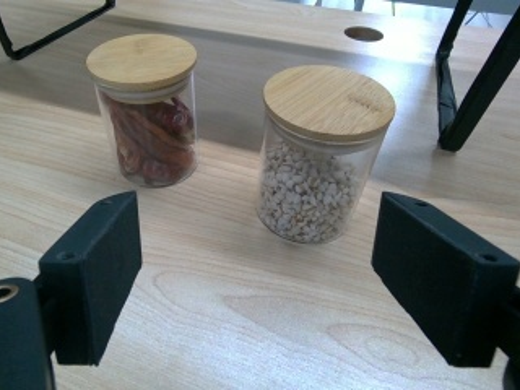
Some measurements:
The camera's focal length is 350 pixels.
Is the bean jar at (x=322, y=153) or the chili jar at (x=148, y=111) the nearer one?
The bean jar
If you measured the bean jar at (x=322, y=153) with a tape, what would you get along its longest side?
Roughly 103mm
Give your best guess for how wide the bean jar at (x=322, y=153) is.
Roughly 60mm
